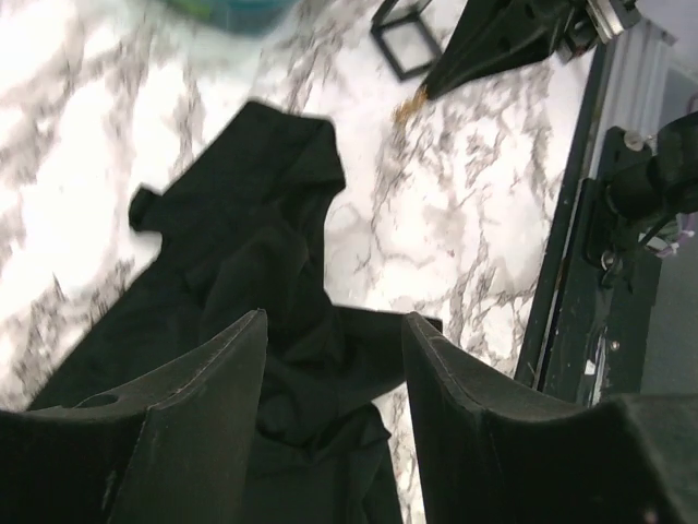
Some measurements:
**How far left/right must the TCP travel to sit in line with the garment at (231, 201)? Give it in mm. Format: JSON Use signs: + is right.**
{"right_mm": -99}

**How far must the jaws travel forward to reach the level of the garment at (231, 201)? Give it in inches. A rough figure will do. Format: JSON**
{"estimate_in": 8}

